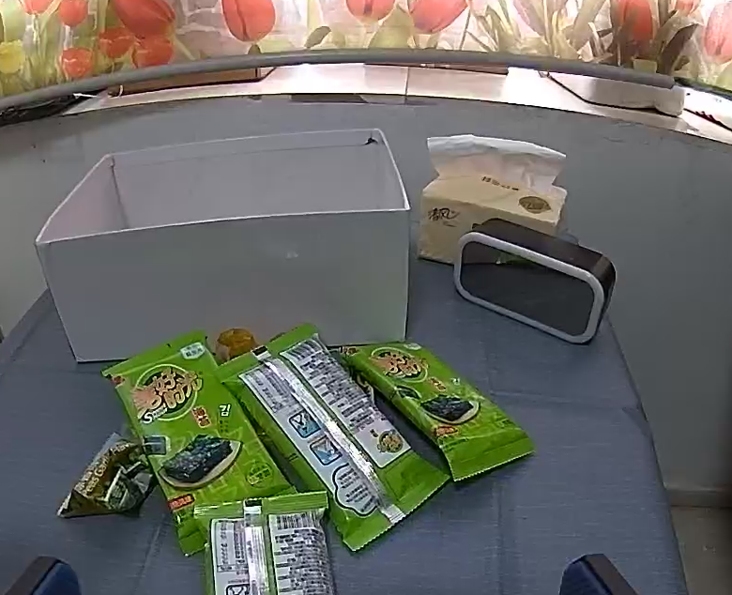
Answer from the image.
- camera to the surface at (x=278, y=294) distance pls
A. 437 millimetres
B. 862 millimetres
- A.
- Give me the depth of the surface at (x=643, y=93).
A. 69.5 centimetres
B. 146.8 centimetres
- A.
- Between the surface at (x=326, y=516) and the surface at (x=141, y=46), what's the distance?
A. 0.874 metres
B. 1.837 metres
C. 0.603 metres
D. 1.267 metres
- C.
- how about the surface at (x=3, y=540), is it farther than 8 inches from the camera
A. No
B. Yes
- B.
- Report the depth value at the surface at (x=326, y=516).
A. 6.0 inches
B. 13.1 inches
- B.
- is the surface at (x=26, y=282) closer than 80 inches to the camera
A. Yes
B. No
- A.
